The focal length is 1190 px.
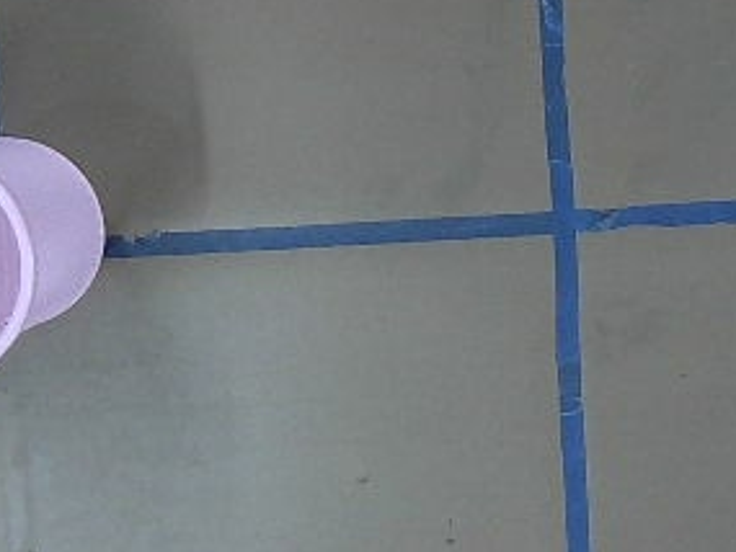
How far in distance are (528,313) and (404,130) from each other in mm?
96

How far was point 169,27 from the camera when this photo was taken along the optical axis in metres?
0.51

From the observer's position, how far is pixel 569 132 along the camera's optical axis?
506mm

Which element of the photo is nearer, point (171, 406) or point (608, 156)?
point (608, 156)

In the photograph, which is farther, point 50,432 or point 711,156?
point 50,432

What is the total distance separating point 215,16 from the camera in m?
0.51

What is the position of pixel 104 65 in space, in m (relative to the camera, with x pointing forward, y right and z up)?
(0.517, -0.112, 0.090)

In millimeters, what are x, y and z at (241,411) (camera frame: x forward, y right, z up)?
(538, -55, -59)

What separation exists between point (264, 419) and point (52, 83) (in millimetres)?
172

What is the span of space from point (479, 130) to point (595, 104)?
0.05 meters

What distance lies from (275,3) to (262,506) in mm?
221

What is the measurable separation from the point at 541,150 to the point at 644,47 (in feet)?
0.21

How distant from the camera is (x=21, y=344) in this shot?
1.777ft

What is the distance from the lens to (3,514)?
55.4 cm

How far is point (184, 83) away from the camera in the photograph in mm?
516

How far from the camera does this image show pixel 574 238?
0.51m

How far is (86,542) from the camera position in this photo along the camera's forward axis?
0.55 metres

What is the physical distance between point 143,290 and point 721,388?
25.6 cm

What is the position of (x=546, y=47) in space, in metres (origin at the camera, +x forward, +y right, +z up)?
(0.501, 0.076, 0.098)

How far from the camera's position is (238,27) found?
20.07 inches

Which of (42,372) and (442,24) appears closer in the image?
(442,24)
